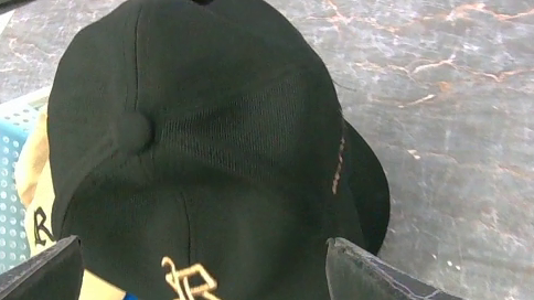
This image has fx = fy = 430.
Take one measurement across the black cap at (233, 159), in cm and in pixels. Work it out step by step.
Physical span ≈ 16.8 cm
Opposite edges: (122, 288), (320, 59)
Span in the image = √((320 − 122)² + (288 − 59)²) = 303 px
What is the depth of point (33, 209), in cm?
45.8
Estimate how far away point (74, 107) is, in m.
0.206
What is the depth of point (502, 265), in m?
0.366
